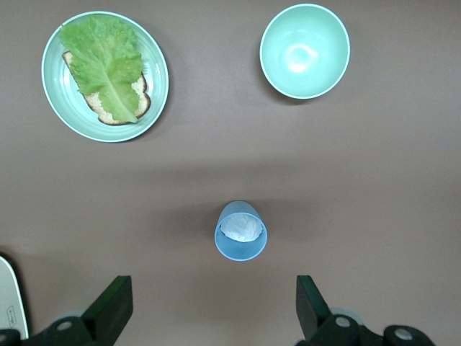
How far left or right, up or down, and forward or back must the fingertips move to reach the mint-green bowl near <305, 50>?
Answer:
right by 0.130 metres, up by 0.244 metres, forward by 0.319 metres
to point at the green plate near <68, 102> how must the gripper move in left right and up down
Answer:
left by 0.265 metres, up by 0.158 metres
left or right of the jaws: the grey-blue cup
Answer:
right
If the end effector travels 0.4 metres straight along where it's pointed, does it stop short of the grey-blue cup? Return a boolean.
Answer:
false
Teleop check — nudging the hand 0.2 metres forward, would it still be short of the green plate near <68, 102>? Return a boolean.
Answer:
true
